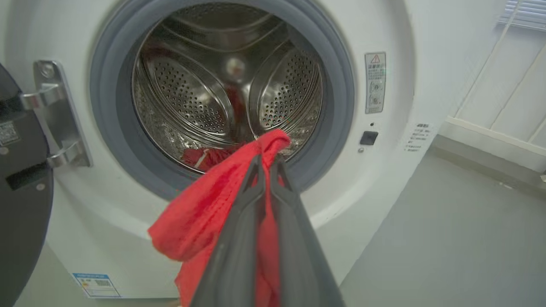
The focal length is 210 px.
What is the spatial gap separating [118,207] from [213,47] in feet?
1.477

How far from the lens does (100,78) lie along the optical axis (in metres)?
0.235

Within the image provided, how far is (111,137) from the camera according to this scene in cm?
27.5

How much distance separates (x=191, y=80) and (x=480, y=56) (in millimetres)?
629

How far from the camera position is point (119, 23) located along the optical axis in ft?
0.689

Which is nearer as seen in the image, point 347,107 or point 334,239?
point 347,107

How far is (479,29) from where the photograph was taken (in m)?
0.230

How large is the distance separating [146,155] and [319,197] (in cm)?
29.8

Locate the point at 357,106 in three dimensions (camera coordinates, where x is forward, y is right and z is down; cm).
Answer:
(29.1, 12.0, -5.9)

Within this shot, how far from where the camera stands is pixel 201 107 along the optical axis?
0.675 m

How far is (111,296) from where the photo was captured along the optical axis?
464 mm

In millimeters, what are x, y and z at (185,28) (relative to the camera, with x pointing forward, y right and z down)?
(540, -224, -316)

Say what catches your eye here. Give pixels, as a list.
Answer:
- red garment [201, 217]

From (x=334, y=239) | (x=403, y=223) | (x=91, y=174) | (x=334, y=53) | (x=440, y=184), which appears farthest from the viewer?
(x=440, y=184)

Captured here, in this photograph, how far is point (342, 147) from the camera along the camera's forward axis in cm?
32.9

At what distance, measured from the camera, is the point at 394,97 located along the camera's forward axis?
11.21 inches

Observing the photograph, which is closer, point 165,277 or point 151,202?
point 151,202

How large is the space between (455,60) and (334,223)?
1.006 ft
